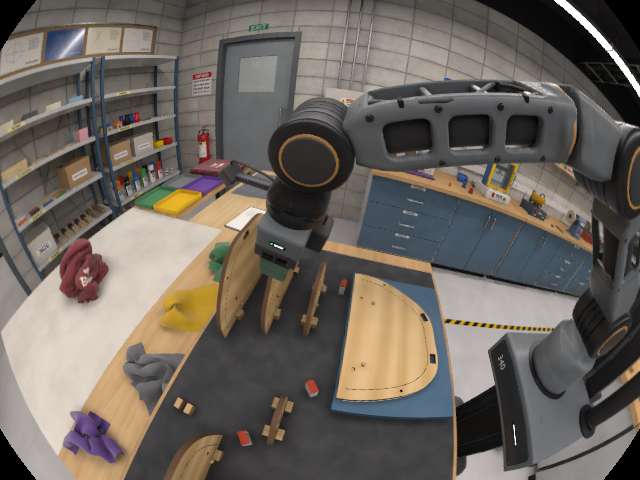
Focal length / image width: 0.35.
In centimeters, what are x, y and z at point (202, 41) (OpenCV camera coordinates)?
(-144.2, -243.7, 170.0)

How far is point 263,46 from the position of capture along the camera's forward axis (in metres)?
1.76

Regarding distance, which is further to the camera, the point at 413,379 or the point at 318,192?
the point at 413,379

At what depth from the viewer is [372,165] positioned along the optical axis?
0.16 metres

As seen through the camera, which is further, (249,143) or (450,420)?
(249,143)

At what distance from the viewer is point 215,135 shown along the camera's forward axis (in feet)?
7.85

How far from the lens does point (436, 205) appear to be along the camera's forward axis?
169.4 centimetres

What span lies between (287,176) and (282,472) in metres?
0.42

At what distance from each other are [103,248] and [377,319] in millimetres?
1079

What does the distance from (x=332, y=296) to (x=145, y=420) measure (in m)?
0.56

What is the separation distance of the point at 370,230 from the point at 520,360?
172.3cm

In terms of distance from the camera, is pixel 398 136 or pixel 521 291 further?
pixel 521 291

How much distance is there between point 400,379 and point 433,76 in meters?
2.44

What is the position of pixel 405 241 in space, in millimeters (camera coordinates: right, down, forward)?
(782, 14, 1946)

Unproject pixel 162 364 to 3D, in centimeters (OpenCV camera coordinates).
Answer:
(-35.3, 27.9, 36.0)

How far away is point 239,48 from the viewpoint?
1.79m

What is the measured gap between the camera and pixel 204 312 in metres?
0.53

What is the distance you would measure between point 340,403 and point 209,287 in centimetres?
47.3

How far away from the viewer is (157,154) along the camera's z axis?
7.246ft

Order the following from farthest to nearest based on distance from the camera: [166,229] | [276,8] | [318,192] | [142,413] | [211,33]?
[211,33]
[276,8]
[166,229]
[142,413]
[318,192]

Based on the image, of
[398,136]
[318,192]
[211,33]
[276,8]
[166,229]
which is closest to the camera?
[398,136]

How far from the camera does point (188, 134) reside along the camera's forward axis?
8.035 feet

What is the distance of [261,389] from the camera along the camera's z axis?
0.34 meters
